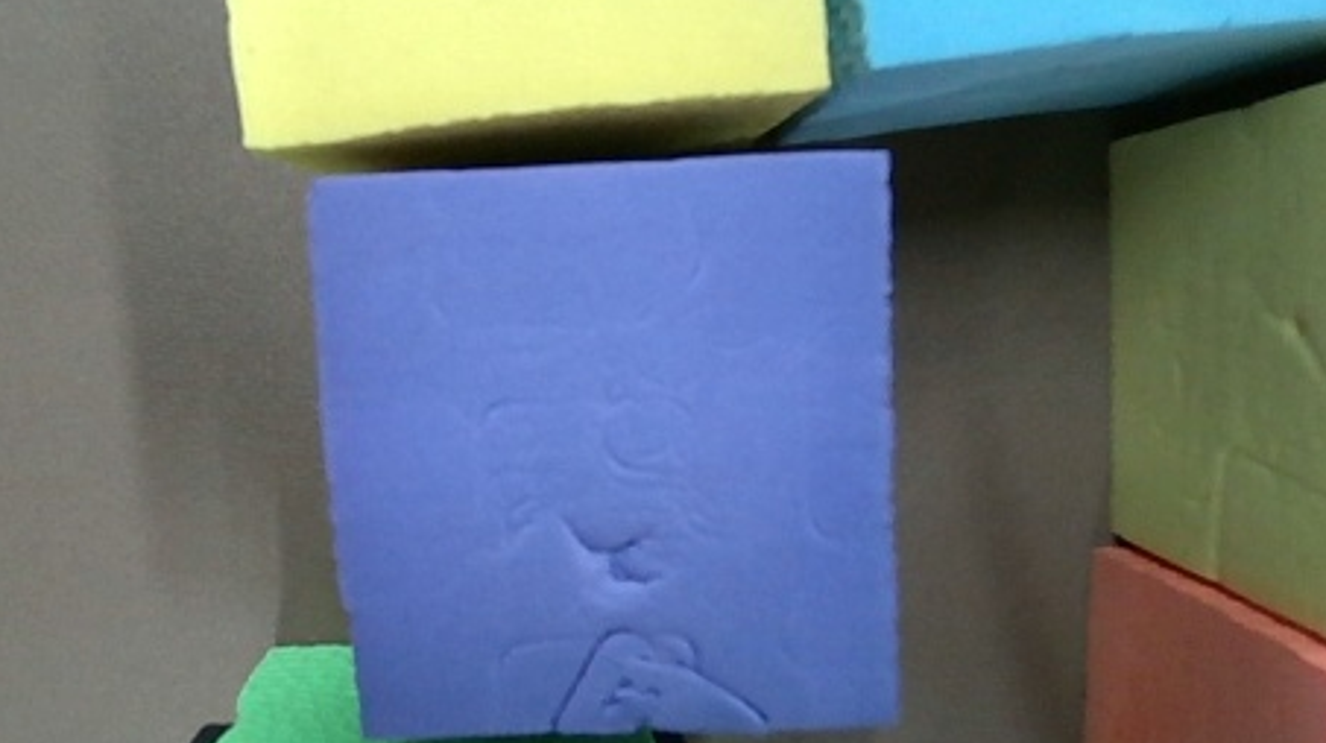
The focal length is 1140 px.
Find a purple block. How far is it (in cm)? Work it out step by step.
Pixel: (607, 375)
Edge pixels: (599, 166), (610, 733)
Size in the image = √((610 - 599)² + (733 - 166)²) = 567 px
True size ≈ 5.9 cm
Depth = focal length · true size / size in the image = 1140 · 5.9 / 567 = 11.9 cm
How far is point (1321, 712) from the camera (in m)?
0.119
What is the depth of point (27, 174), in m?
0.177
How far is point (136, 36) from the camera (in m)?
0.173
